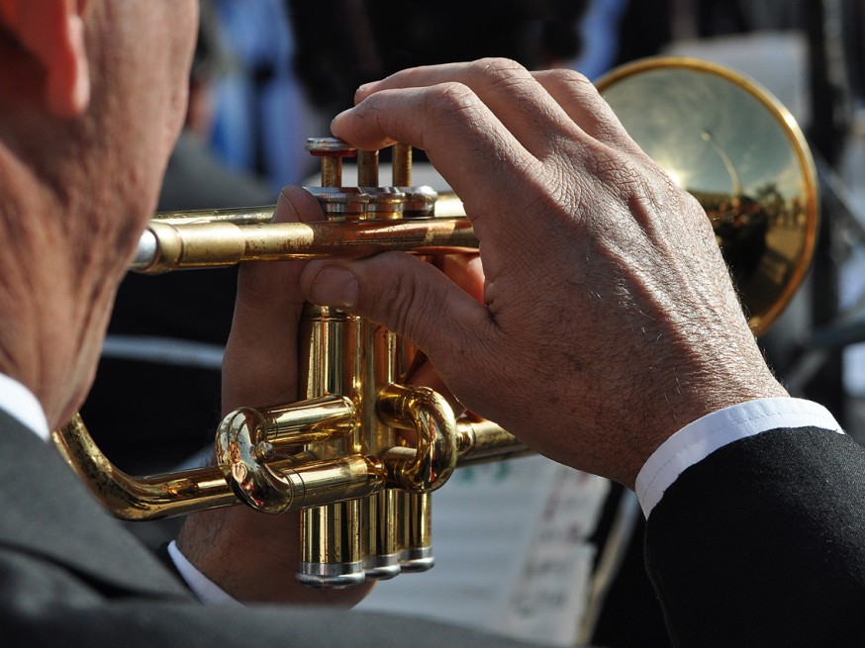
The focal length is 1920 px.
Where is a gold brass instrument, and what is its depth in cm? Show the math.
Pixel: (364, 367)
Edges: (121, 515), (792, 118)
Size in pixels = √((792 − 121)² + (515 − 118)²) = 780 px
Physical size ≈ 31.0 cm
Depth = focal length × physical size ÷ size in pixels = 1920 × 31.0 ÷ 780 = 76.3 cm
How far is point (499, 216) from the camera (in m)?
0.71
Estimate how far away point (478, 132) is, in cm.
71.3
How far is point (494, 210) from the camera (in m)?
0.71
